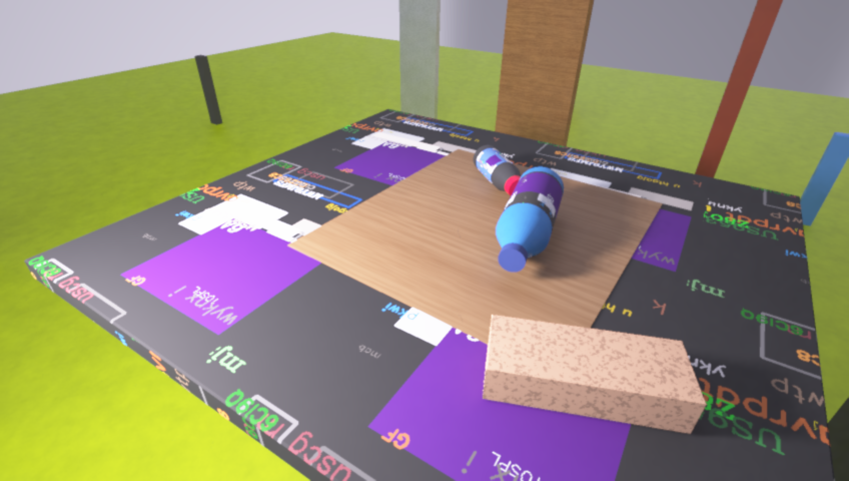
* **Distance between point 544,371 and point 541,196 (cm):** 25.6 centimeters
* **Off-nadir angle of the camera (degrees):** 57°
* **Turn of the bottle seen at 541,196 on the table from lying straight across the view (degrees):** 69°
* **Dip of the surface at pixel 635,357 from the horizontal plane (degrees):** 0°
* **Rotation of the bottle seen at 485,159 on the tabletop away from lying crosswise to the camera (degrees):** 73°
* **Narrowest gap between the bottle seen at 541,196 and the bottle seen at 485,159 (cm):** 0.5 centimeters
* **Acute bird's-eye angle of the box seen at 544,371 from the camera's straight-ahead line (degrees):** 79°
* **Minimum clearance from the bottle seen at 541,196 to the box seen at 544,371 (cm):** 9.3 centimeters
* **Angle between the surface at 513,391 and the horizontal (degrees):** 90°
